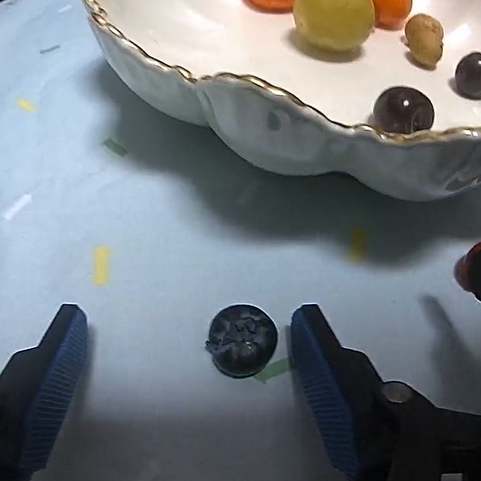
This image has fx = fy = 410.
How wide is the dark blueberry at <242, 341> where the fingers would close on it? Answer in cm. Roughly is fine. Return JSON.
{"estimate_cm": 2}
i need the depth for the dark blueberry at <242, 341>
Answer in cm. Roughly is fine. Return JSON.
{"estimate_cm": 12}
